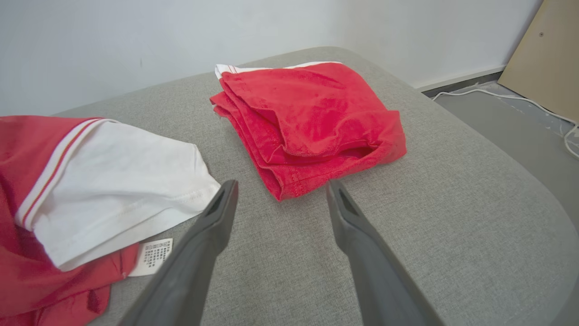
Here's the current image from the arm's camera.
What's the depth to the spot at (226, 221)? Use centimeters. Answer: Roughly 8.5 centimeters from the viewpoint.
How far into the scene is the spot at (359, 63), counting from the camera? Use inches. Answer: The depth is 15.0 inches.
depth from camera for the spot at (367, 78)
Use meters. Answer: 0.337 meters, roughly.
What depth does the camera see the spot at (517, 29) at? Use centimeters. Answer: Approximately 77.4 centimeters.
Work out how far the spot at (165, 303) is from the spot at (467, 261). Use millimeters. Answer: They're about 195 millimeters apart.
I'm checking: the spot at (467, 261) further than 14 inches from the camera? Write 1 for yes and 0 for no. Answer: 0
